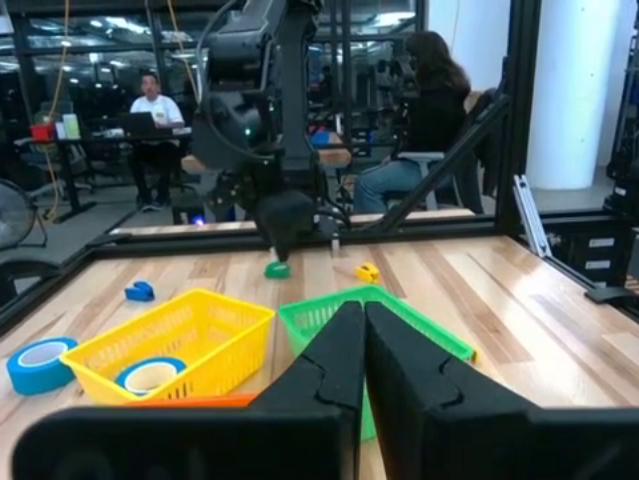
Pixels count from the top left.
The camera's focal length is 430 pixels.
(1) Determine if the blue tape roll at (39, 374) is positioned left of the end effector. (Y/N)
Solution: Y.
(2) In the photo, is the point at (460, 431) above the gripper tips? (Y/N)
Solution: N.
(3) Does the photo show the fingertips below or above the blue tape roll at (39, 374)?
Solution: Above.
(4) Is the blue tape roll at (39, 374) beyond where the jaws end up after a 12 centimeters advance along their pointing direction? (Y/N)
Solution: Y.
